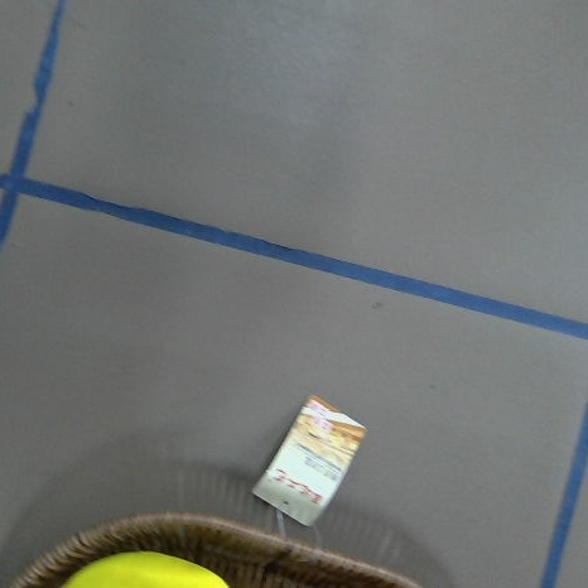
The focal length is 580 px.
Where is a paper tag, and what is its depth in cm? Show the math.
Pixel: (302, 478)
Opposite edges: (282, 510), (340, 413)
Size in the image = √((340 − 282)² + (510 − 413)²) = 113 px
True size ≈ 7.1 cm
Distance from the camera = focal length × true size ÷ size in the image = 580 × 7.1 ÷ 113 = 36.4 cm
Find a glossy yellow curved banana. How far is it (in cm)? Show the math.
Pixel: (136, 577)
Opposite edges: (70, 578), (221, 578)
Size in the image = 221 − 70 = 151 px
True size ≈ 8.2 cm
Distance from the camera = focal length × true size ÷ size in the image = 580 × 8.2 ÷ 151 = 31.5 cm
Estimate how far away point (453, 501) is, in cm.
37.7
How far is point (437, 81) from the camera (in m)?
0.379
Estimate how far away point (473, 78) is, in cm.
38.0
